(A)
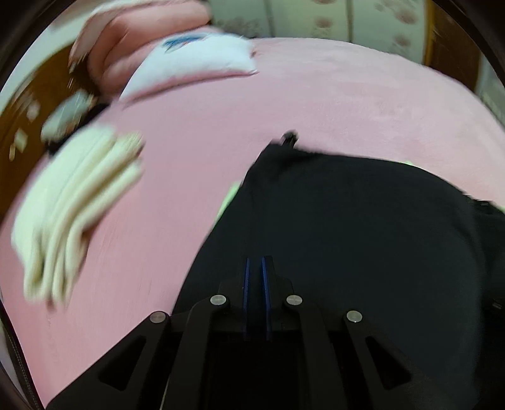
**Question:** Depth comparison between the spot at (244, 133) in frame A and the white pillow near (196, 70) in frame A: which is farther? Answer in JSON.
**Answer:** {"value": "white pillow near (196, 70) in frame A"}

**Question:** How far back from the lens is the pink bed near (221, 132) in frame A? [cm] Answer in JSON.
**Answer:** {"value_cm": 26.2}

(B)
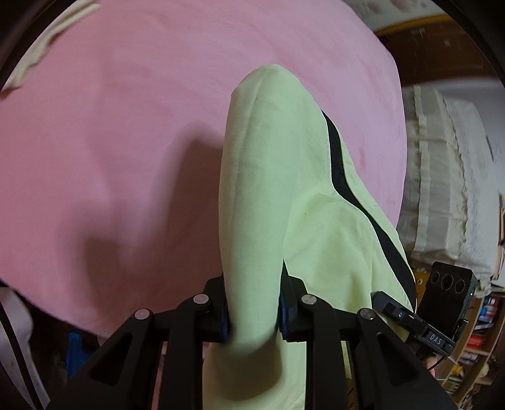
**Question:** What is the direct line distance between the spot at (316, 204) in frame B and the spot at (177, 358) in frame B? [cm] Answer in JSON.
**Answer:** {"value_cm": 19.4}

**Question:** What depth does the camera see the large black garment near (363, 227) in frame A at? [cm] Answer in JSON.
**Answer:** {"value_cm": 12.7}

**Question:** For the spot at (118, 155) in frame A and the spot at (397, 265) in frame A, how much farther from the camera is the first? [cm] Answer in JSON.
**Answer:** {"value_cm": 9.2}

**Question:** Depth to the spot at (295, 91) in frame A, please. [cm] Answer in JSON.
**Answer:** {"value_cm": 30.9}

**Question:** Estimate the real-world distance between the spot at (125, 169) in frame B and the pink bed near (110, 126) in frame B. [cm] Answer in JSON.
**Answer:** {"value_cm": 6.9}

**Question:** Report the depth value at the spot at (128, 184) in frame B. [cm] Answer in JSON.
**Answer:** {"value_cm": 21.8}

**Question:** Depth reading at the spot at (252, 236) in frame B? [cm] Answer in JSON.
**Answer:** {"value_cm": 9.1}

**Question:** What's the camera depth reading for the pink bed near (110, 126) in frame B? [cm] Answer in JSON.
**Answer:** {"value_cm": 19.5}

